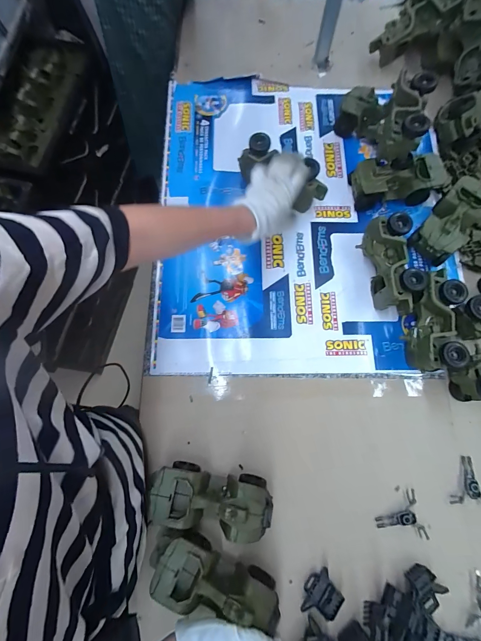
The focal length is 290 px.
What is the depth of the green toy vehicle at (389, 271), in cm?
56.5
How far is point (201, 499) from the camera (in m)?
0.431
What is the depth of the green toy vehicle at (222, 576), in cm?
42.9
